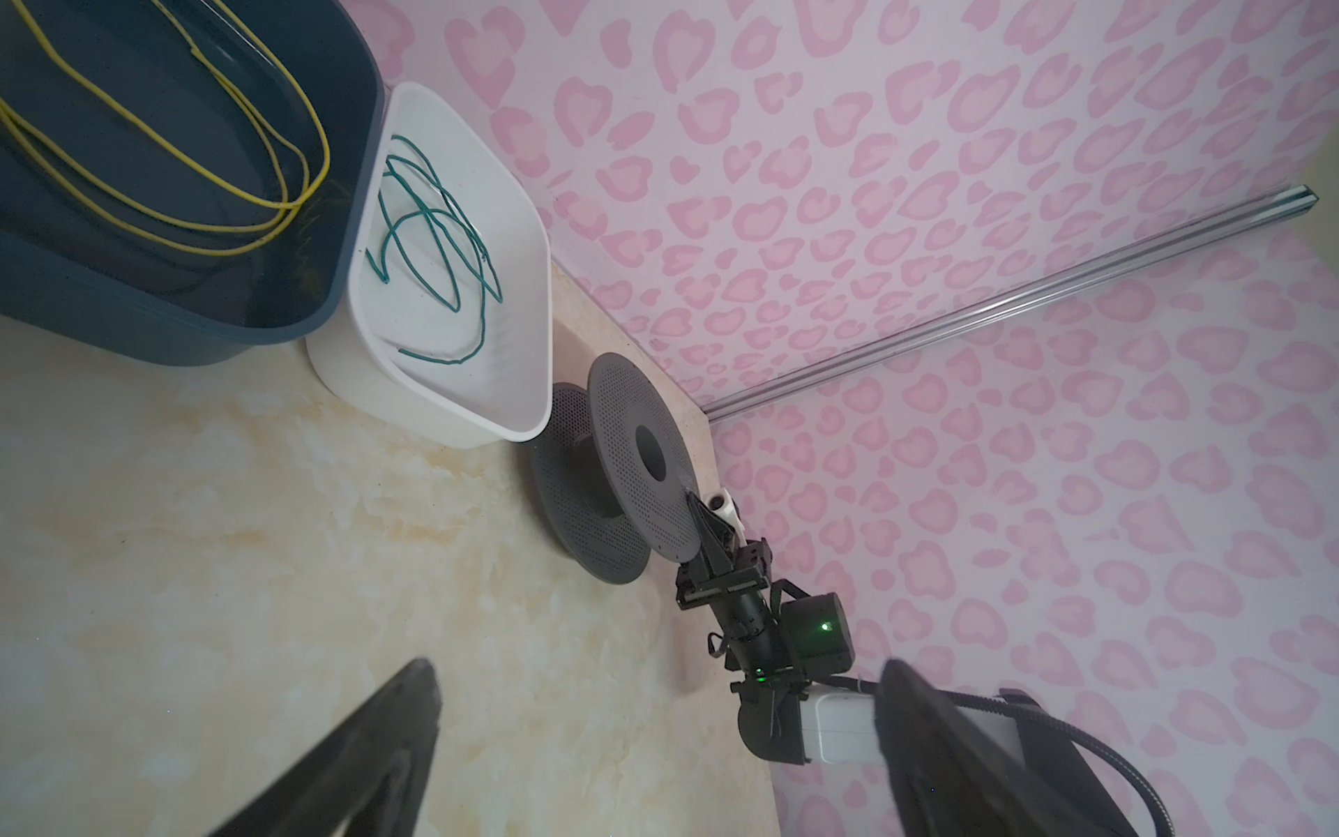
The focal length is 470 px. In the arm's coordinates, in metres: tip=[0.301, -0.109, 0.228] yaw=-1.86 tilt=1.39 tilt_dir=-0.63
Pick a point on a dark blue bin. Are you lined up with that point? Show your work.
Dark blue bin: pixel (155, 303)
Where the gripper would land, going straight down: (125, 775)
Error right in the image: about -0.089 m, after correcting for the viewing angle (in raw pixels, the point is right of the landing spot)
Error up in the image: about 0.119 m
Image right, in the arm's axes = (cos(yaw), sin(yaw)) = (cos(-1.86), sin(-1.86)) = (-0.285, -0.958)
Image up, in the arm's axes = (-sin(yaw), cos(yaw)) = (0.958, -0.285)
Move = error right * image right + error up * image up = -0.089 * (-0.285, -0.958) + 0.119 * (0.958, -0.285) = (0.139, 0.051) m
New position = tip + move = (0.301, -0.109) + (0.139, 0.051) = (0.440, -0.058) m
Distance to move = sqrt(0.139^2 + 0.051^2) = 0.148 m
Lined up (within 0.02 m)? 0.148 >= 0.02, so no
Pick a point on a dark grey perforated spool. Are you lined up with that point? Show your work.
Dark grey perforated spool: pixel (639, 475)
Where the gripper would land, going straight down: (125, 775)
Error right in the image: about 0.205 m
Error up in the image: about 0.217 m
Image right, in the arm's axes = (cos(yaw), sin(yaw)) = (cos(-1.86), sin(-1.86)) = (-0.285, -0.958)
Image up, in the arm's axes = (-sin(yaw), cos(yaw)) = (0.958, -0.285)
Move = error right * image right + error up * image up = 0.205 * (-0.285, -0.958) + 0.217 * (0.958, -0.285) = (0.149, -0.258) m
New position = tip + move = (0.301, -0.109) + (0.149, -0.258) = (0.450, -0.367) m
Distance to move = sqrt(0.149^2 + (-0.258)^2) = 0.298 m
Lined up (within 0.02 m)? 0.298 >= 0.02, so no
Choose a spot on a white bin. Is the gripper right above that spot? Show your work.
White bin: pixel (467, 416)
Where the gripper would land, going straight down: (125, 775)
Error right in the image: about 0.043 m
Error up in the image: about 0.169 m
Image right, in the arm's axes = (cos(yaw), sin(yaw)) = (cos(-1.86), sin(-1.86)) = (-0.285, -0.958)
Image up, in the arm's axes = (-sin(yaw), cos(yaw)) = (0.958, -0.285)
Move = error right * image right + error up * image up = 0.043 * (-0.285, -0.958) + 0.169 * (0.958, -0.285) = (0.150, -0.089) m
New position = tip + move = (0.301, -0.109) + (0.150, -0.089) = (0.451, -0.198) m
Distance to move = sqrt(0.150^2 + (-0.089)^2) = 0.174 m
Lined up (within 0.02 m)? 0.174 >= 0.02, so no
